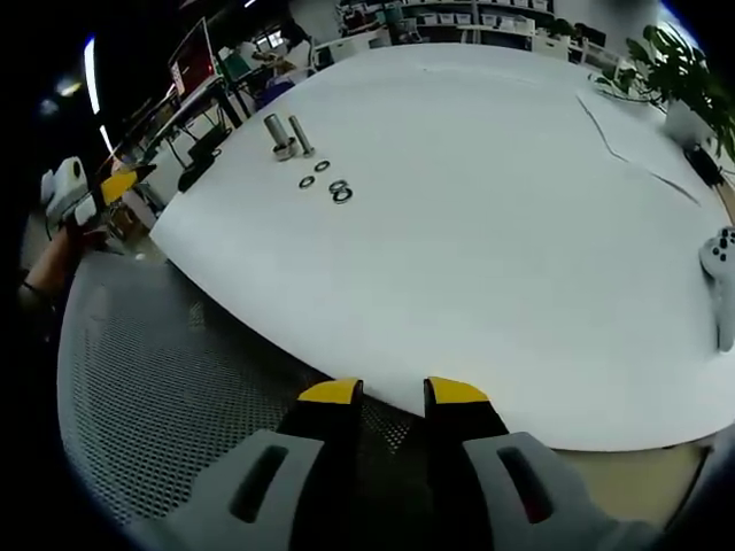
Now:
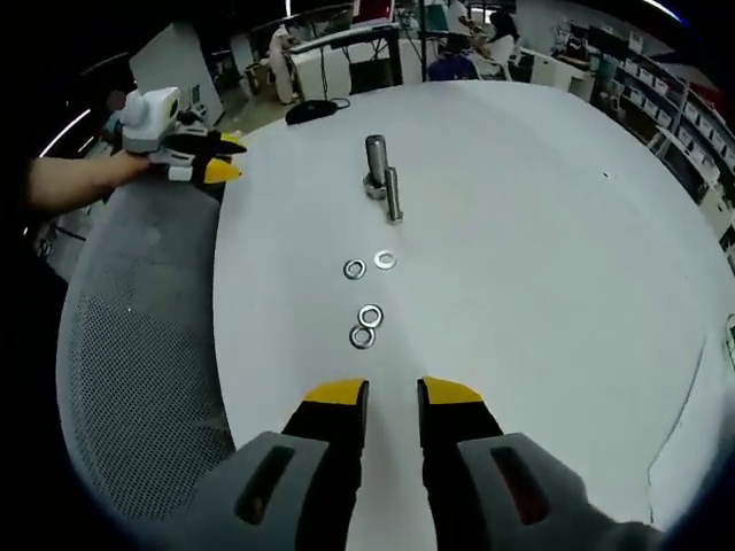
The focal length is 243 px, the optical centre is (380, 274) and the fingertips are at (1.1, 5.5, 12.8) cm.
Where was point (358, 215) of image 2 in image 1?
[284, 175]
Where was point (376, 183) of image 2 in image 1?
[283, 146]
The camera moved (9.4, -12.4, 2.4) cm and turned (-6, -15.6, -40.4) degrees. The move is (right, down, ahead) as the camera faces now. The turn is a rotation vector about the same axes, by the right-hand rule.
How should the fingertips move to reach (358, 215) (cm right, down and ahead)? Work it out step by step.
In image 1: (284, 175)
Lens distortion: significant, but it mostly cancels in the depth
With the camera's turn undone = (284, 175) rotated by (6, 15.6, 40.4) degrees = (443, 131)
Disparity in x = 443 - 358 = 85 px
Pixels from centre = 443 - 380 = 63 px
Depth = (focal length × move right - pixels from centre × move ahead) / disparity = (243 × 9.4 - 63 × 2.4) / 85 = (2284.2 - 151.2) / 85 = 2133 / 85 = 25.1 cm
Right of the camera = (x - centre x) × depth / focal length = (358 - 380) × 25.1 / 243 = -2.3 cm
Down from the camera = (y - centre y) × depth / focal length = (215 - 274) × 25.1 / 243 = -6.1 cm
From the fingertips = (right, down, depth) - fingertips = (-2.3, -6.1, 25.1) - (1.1, 5.5, 12.8) = (-3.4, -11.6, 12.3) cm
Between the fingers? no
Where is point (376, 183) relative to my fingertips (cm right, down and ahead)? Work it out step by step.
In image 1: (283, 146)
Lens distortion: significant, but it mostly cancels in the depth
With the camera's turn undone = (283, 146) rotated by (6, 15.6, 40.4) degrees = (462, 104)
Disparity in x = 462 - 376 = 86 px
Pixels from centre = 462 - 380 = 82 px
Depth = (focal length × move right - pixels from centre × move ahead) / disparity = (243 × 9.4 - 82 × 2.4) / 86 = (2284.2 - 196.8) / 86 = 2087.4 / 86 = 24.3 cm
Right of the camera ≈ -0.5 cm
Down from the camera ≈ -9.6 cm
From the fingertips = (right, down, depth) - fingertips = (-0.5, -9.6, 24.3) - (1.1, 5.5, 12.8) = (-1.6, -15.1, 11.5) cm
Between the fingers? no
